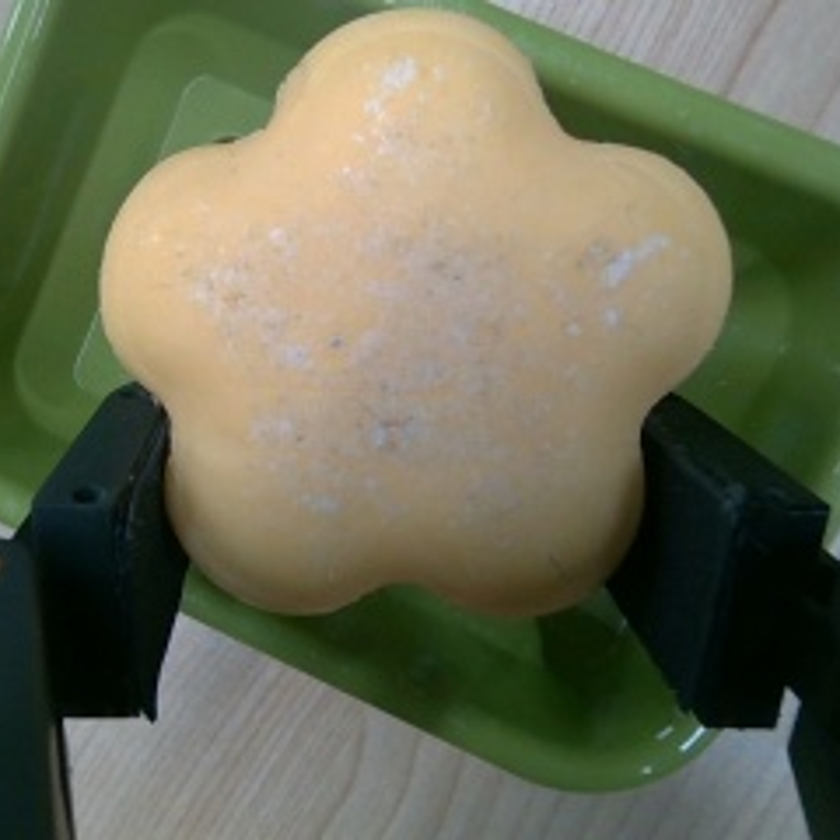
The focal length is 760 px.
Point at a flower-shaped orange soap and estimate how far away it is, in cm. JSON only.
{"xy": [418, 281], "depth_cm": 6.3}
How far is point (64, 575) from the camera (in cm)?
6.8
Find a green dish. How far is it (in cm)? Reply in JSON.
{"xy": [127, 78], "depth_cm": 11.8}
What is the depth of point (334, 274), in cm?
6.2
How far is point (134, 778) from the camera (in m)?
0.151
